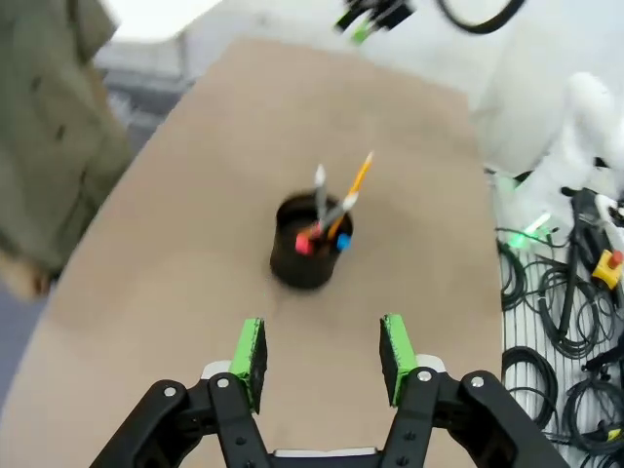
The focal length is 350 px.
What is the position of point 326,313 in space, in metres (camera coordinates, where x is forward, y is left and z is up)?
(0.413, -0.017, -0.088)

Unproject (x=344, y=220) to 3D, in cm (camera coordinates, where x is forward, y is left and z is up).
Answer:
(37.3, -3.5, 1.9)

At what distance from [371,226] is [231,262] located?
202mm

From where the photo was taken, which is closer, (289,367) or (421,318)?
(289,367)

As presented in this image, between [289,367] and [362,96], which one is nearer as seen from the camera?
[289,367]

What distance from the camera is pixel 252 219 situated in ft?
1.533

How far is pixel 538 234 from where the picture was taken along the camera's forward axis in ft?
2.295

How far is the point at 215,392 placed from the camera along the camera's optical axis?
0.099 m

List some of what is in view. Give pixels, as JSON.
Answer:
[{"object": "holder", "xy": [310, 241]}]

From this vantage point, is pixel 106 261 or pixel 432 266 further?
pixel 432 266

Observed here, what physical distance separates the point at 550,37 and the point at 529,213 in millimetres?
1131

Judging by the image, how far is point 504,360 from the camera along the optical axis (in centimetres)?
55.6

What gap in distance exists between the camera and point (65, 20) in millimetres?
359

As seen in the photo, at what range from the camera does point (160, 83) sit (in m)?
2.016

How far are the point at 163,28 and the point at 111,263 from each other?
707 mm

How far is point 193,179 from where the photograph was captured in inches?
19.23

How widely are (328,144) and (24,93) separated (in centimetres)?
48.1

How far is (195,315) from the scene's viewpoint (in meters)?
0.383
